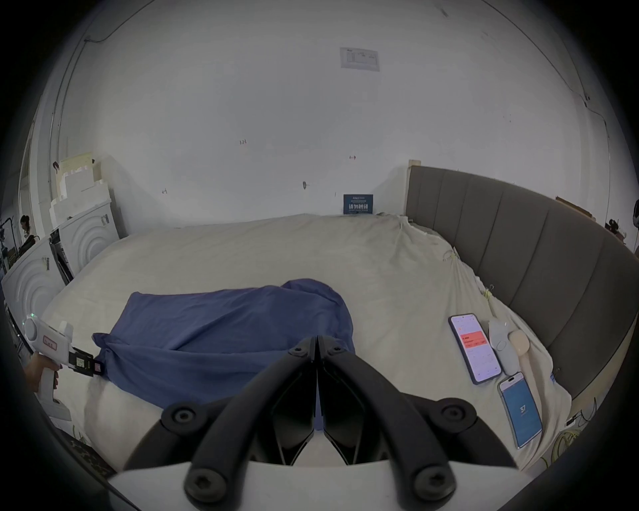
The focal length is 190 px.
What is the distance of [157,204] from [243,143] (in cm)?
79.6

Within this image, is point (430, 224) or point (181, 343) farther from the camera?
point (430, 224)

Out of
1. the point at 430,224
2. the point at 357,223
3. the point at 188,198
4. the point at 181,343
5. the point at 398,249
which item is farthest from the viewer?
the point at 188,198

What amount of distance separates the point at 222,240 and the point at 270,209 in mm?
396

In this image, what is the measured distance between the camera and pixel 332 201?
42.13 inches

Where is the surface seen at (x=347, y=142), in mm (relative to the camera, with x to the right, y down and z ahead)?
(155, -623, 915)

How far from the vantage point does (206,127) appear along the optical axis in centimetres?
81.5

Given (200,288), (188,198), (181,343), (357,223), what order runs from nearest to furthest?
(181,343) < (200,288) < (357,223) < (188,198)

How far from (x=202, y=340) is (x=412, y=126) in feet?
4.365

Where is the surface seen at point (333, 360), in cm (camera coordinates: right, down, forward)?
(0.6, 4.7, 7.6)

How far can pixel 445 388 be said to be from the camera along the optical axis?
0.214 m

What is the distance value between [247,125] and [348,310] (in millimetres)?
1063

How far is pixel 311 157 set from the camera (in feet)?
3.120

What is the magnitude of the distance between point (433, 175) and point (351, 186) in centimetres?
47.2

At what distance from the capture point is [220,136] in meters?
0.854

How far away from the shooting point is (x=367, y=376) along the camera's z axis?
63mm

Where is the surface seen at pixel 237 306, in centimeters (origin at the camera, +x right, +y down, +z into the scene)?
(-18.7, 11.5, 39.5)

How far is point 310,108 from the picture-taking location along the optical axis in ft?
2.683

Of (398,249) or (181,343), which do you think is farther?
(398,249)

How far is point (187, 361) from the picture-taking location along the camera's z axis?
259mm

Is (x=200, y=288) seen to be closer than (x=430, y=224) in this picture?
Yes

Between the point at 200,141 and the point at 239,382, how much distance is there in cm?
122.9

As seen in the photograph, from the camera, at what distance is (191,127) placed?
79.8cm
